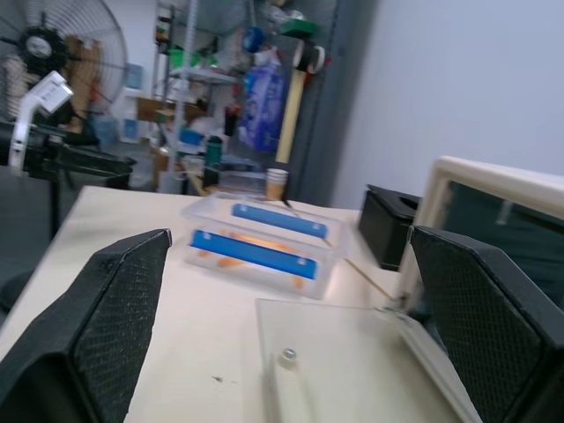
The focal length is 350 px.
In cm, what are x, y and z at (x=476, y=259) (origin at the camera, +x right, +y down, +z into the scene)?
(4.2, 1.0, 7.2)

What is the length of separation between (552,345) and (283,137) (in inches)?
44.22

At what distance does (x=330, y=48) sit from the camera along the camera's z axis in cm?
106.5

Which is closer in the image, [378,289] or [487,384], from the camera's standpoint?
[487,384]

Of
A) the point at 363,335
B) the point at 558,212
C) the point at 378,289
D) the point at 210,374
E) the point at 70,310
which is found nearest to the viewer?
the point at 70,310

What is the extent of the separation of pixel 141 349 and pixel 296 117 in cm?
112.8

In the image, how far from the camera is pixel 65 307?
62 mm

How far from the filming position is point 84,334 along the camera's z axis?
0.058 meters

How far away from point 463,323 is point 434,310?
1.4cm

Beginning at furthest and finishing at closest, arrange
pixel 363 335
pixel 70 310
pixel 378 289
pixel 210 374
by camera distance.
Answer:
pixel 378 289
pixel 363 335
pixel 210 374
pixel 70 310

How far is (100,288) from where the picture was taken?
6.5 centimetres

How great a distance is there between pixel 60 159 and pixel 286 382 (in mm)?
320

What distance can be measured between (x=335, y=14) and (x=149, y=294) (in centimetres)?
115.0

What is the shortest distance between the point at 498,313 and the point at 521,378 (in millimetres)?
11

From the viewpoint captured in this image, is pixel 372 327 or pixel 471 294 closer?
pixel 471 294

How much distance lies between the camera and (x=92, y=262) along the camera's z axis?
0.235ft

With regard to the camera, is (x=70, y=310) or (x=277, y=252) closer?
(x=70, y=310)

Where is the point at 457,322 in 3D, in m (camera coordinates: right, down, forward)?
(0.041, 0.026, 0.078)

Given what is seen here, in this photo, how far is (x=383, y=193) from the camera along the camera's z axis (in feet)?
2.151

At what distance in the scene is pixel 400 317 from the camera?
1.109 feet

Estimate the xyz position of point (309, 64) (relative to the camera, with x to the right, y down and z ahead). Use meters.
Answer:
(0.102, -0.450, 1.070)

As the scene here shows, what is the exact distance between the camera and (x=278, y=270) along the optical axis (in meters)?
0.395

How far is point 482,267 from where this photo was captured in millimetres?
71
